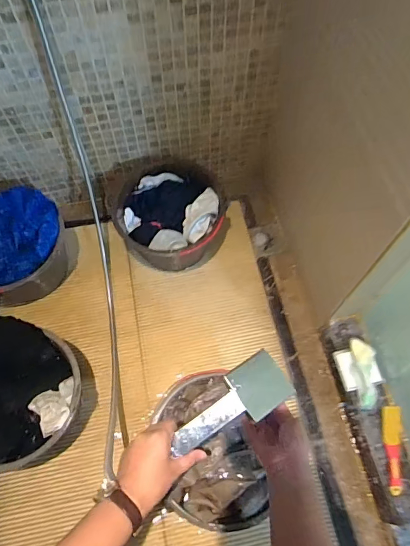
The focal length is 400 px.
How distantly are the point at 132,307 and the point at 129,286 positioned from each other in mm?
58

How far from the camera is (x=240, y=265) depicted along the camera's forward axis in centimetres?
106.1

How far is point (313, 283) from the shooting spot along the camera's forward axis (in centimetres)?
102.1

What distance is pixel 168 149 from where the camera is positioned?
3.464ft

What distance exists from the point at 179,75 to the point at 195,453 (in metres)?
0.750

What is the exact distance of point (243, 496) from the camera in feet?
2.244

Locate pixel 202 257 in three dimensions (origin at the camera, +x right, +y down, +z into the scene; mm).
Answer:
(-8, -41, 1067)

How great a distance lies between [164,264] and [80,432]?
0.449m

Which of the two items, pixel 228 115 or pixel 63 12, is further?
pixel 228 115

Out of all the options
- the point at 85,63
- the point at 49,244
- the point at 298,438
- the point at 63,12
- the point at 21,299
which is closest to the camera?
the point at 298,438

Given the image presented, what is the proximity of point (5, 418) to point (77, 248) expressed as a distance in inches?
19.39

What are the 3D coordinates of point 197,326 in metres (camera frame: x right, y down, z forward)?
(-0.020, 0.135, 1.008)

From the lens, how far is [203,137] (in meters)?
1.036

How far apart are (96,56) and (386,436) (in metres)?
0.933

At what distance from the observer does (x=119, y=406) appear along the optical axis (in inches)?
35.82

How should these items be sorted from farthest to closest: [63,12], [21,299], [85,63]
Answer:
1. [21,299]
2. [85,63]
3. [63,12]

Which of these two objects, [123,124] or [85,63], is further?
[123,124]

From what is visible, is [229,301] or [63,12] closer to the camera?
[63,12]

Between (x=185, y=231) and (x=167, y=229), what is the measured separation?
0.045 m

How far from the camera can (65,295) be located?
1027 mm

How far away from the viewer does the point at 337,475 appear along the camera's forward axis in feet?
2.777

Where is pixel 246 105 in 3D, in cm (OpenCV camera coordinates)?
(10.0, -40.5, 96.7)

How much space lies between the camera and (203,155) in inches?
42.90
